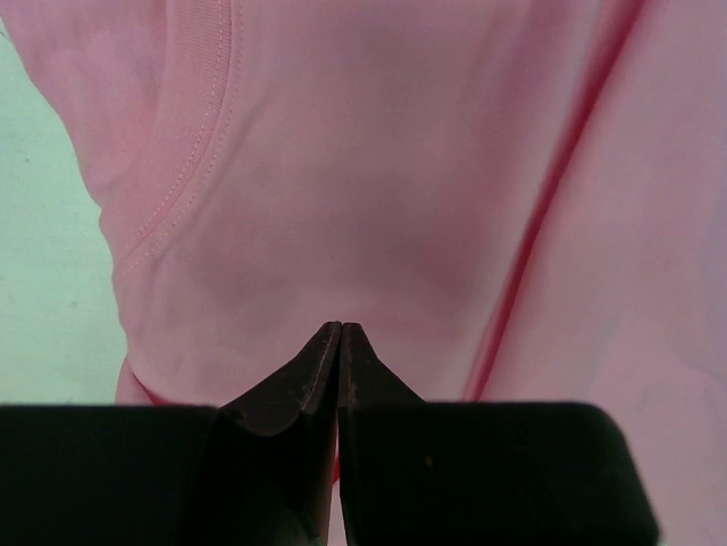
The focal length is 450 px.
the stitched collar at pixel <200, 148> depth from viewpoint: 14.1 cm
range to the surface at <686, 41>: 13.5 cm
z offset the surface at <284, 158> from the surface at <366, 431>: 11.2 cm
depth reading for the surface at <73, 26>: 13.3 cm
